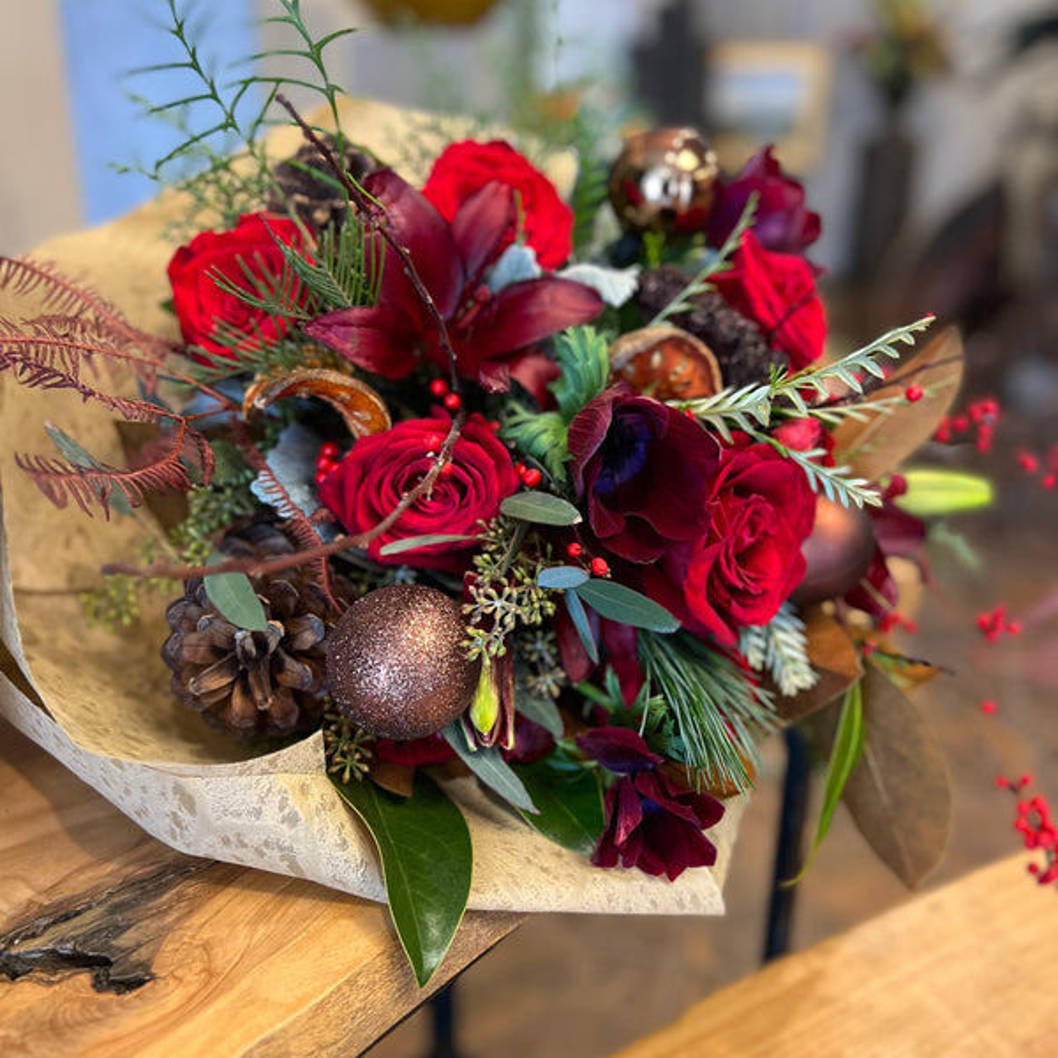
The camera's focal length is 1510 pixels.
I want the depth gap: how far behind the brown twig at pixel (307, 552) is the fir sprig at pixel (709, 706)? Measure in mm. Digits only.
110
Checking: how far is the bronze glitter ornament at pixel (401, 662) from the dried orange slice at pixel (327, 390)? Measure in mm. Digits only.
119
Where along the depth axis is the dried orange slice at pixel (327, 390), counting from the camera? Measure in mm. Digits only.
611
